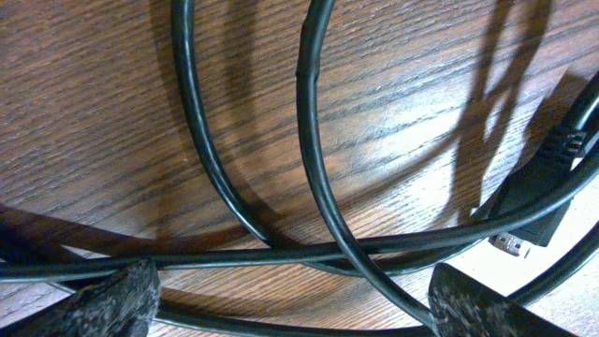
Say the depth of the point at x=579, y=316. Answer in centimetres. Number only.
17.2

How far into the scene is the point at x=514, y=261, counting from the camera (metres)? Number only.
0.146

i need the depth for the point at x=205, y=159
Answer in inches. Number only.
3.6

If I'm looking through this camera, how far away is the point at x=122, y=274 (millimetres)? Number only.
77

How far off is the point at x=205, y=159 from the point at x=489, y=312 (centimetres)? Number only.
8.4

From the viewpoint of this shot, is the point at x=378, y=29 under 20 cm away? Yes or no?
yes

